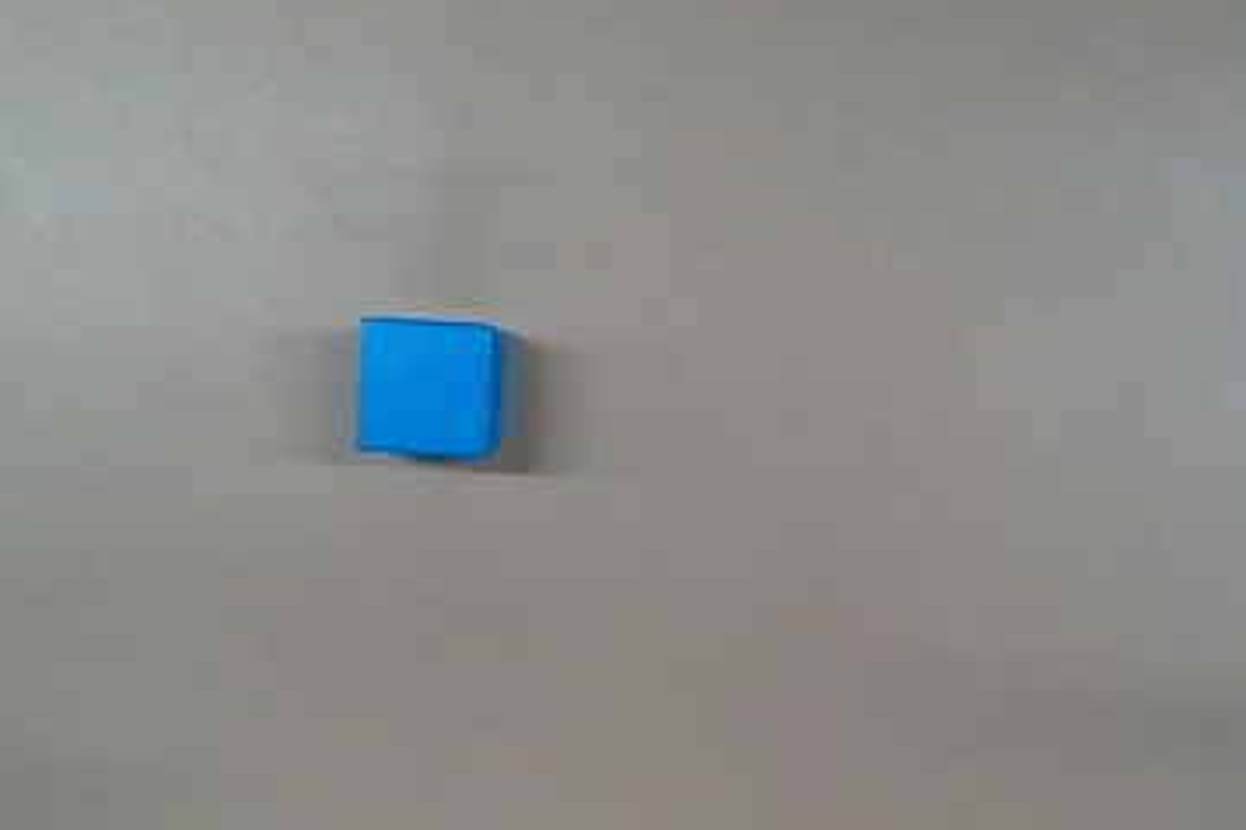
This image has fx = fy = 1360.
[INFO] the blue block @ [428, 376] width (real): 5.2 centimeters
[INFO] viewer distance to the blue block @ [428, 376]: 49.0 centimeters
